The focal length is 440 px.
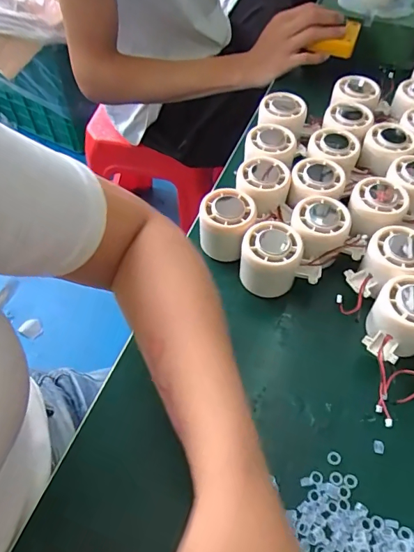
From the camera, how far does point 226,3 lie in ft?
3.940

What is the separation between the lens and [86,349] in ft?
2.178

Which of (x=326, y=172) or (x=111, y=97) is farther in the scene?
(x=111, y=97)

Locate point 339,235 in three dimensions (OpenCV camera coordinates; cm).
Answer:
(12.3, -3.7, 41.1)

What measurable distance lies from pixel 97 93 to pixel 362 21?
17.14 inches

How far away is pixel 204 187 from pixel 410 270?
688 mm

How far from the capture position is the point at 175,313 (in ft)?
0.895

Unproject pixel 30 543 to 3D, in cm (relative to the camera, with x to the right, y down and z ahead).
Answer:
(-15.0, 22.6, 37.2)

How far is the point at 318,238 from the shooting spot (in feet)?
1.344

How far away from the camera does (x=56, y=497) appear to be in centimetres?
39.0

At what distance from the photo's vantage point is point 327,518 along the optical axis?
0.321 metres

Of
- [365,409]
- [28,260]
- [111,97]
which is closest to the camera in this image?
[28,260]

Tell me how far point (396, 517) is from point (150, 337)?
8.86 inches

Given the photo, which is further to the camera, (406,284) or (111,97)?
(111,97)

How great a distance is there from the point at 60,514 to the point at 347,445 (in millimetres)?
253

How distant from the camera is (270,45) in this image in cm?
60.5

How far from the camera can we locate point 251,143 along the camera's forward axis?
0.478m

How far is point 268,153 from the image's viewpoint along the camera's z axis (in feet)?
1.533

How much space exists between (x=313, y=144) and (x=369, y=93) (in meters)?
0.127

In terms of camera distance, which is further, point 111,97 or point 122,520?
point 111,97

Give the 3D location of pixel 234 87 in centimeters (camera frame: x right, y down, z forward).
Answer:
(4.2, -28.9, 67.5)

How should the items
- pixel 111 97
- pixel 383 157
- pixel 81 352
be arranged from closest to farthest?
1. pixel 383 157
2. pixel 81 352
3. pixel 111 97

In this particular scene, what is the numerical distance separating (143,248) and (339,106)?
347 mm
